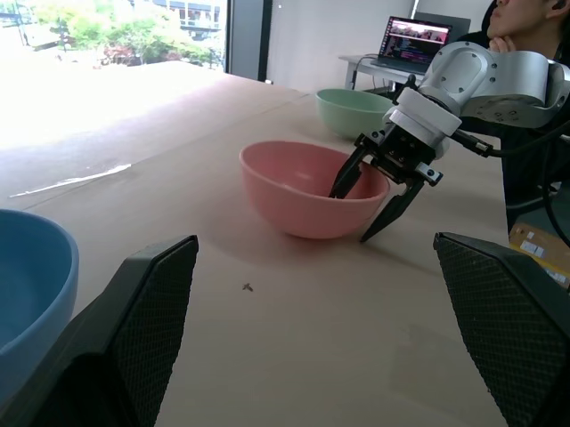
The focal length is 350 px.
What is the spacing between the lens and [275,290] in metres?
0.26

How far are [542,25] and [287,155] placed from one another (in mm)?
706

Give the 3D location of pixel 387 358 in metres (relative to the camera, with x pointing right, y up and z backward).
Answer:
(0.064, -0.089, -0.217)

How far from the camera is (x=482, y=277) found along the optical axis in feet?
0.26

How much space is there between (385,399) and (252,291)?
11.0cm

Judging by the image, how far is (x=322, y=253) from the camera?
11.86 inches

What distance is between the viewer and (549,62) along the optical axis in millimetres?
308

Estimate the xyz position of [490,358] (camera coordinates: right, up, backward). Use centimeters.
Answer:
(4.5, -3.2, -7.7)

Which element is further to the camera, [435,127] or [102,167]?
[102,167]

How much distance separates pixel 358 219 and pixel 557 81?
0.704ft

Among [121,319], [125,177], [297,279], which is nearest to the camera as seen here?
[121,319]

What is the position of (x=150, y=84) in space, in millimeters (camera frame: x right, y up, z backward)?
(-284, 277, -739)

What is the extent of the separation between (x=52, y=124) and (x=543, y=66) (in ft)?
1.91

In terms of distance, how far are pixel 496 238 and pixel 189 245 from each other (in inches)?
14.08

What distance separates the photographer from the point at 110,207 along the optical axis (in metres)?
0.33

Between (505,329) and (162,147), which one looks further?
(162,147)

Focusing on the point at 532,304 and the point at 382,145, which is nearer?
the point at 532,304

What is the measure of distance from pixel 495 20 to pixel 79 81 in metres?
0.90

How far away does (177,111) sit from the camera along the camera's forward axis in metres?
0.59

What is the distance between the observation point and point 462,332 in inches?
3.57

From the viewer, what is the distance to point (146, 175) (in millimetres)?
388

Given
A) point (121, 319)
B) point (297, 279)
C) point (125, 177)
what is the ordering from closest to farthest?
point (121, 319) → point (297, 279) → point (125, 177)

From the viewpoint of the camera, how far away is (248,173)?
298 mm
